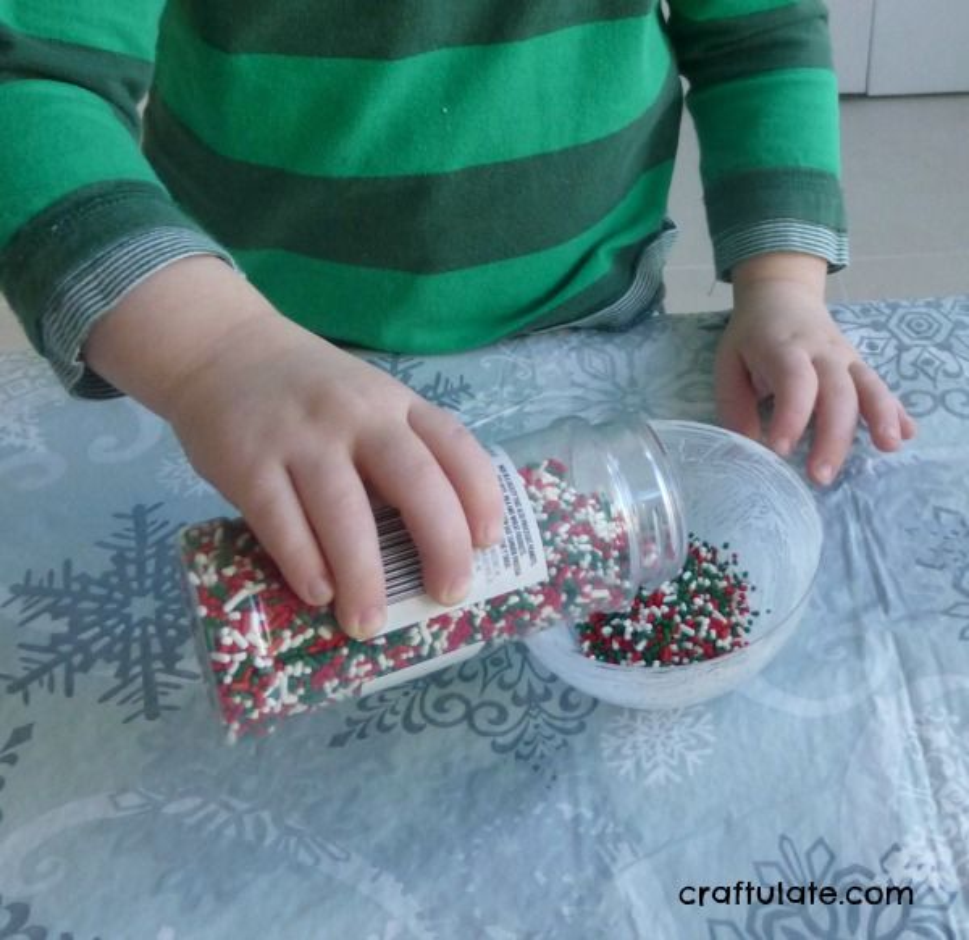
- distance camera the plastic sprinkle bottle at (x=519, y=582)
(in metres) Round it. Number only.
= 0.44
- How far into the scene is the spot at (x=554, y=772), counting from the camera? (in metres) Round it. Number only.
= 0.47
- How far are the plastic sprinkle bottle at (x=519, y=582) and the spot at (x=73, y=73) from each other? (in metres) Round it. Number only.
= 0.22
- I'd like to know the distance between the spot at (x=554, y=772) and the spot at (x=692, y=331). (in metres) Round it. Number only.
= 0.22
